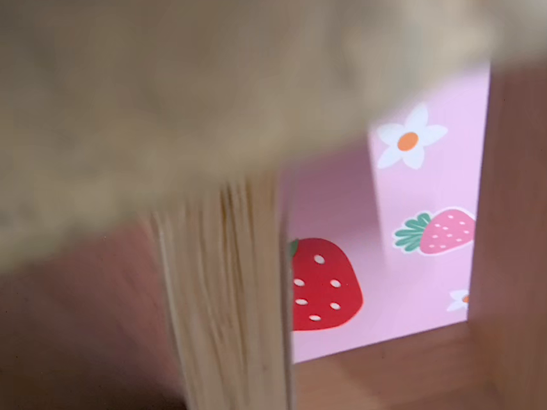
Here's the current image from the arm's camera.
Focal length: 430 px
What distance separates pixel (11, 391) from the camera, in mm? Roughly is fine. Don't use digits. One hundred thirteen millimetres
I'm checking: pixel (431, 273) further than 700 millimetres from the camera? Answer yes or no. No
In this picture, how far from the camera is pixel (467, 126), in mm? Roughly is fine. Don't use digits. Four hundred twenty-five millimetres
How far does pixel (424, 227) lie from the point of view of this shot, in mm? Roughly is fine. Don't use digits. Four hundred ninety-six millimetres
Along the viewing direction, how far away is pixel (311, 273), in mm? Roughly is fine. Don't use digits. Five hundred twenty millimetres
Which of pixel (542, 188) and pixel (57, 350) is the camera farther from? Pixel (542, 188)
